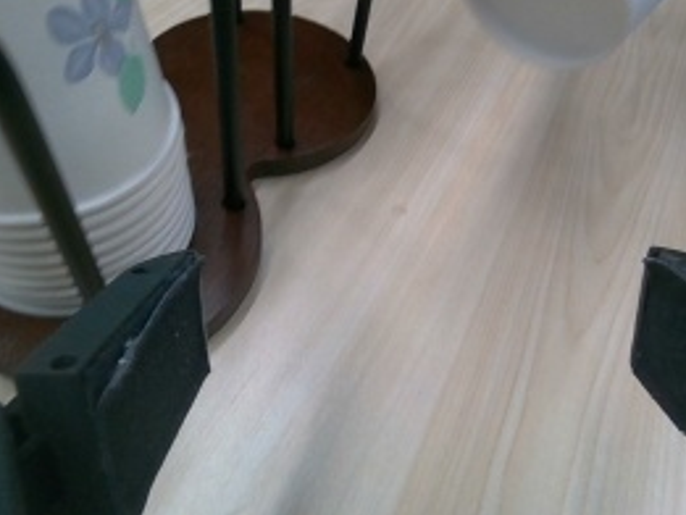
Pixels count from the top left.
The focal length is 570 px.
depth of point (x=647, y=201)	24.7 cm
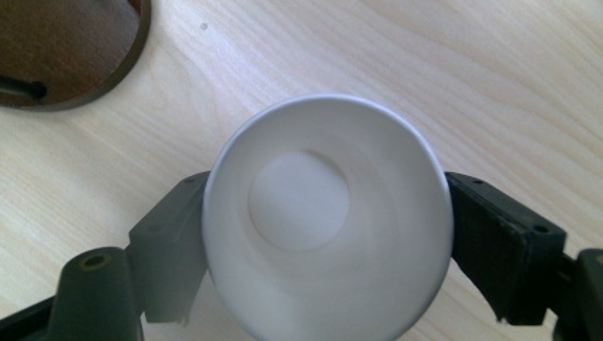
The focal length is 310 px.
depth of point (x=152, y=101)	15.8 cm
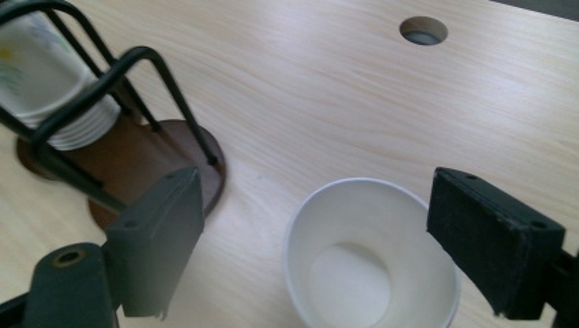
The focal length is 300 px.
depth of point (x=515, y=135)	23.7 cm
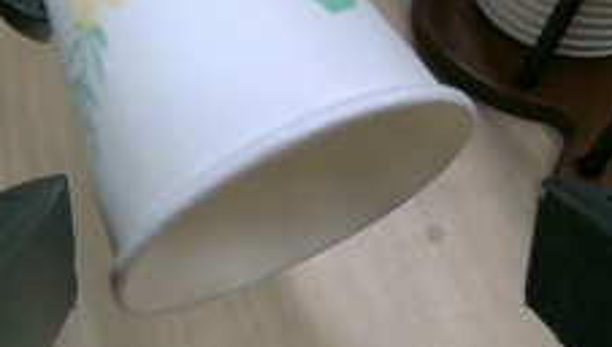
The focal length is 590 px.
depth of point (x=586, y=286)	8.7 cm
